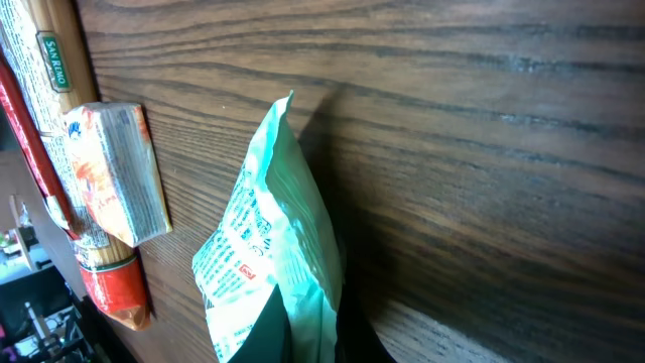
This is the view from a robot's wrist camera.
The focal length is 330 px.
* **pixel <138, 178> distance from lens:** 17 cm
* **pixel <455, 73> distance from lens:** 7 cm
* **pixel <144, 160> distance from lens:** 17 cm
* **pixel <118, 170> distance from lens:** 17 cm
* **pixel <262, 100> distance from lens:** 11 cm
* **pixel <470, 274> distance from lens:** 8 cm
